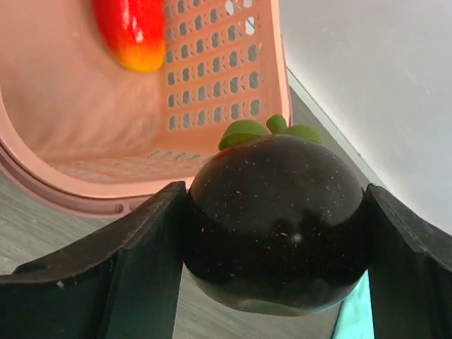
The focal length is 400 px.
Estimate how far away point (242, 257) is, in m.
0.11
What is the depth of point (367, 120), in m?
0.60
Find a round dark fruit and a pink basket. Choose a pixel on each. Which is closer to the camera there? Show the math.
Round dark fruit: pixel (274, 239), depth ≈ 10.9 cm
Pink basket: pixel (89, 136), depth ≈ 36.3 cm
Compare the depths: 10.9 < 36.3
Closer: round dark fruit
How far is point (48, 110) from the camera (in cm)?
34.1
